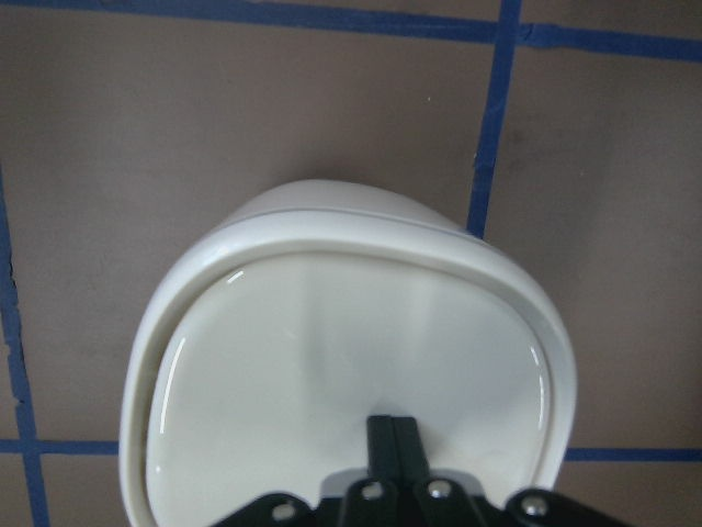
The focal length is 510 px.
Looking through the camera, the point at (402, 108) is about 24.6 centimeters away.
Depth-wise, of the point at (529, 349) and the point at (238, 194), the nearer is the point at (529, 349).
The distance between the lens and the point at (320, 233) is 13.6 centimeters.
The distance from the camera to the point at (299, 249) is 13.8 centimeters.
